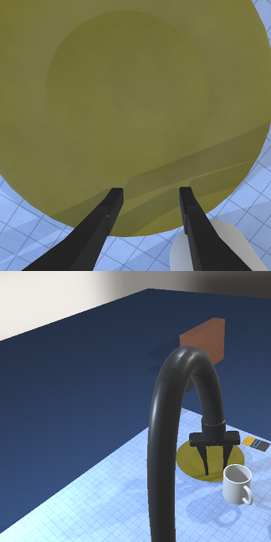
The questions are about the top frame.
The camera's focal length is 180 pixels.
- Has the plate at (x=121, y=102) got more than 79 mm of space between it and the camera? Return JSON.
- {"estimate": true}
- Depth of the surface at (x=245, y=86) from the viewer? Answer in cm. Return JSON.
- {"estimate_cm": 13.2}
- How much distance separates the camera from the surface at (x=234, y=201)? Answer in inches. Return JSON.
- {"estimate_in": 6.2}
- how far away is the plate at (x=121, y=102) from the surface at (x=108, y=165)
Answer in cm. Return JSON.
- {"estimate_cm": 5.4}
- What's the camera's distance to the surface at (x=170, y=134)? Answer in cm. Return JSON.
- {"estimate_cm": 15.2}
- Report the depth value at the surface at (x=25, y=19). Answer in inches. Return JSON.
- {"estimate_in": 5.7}
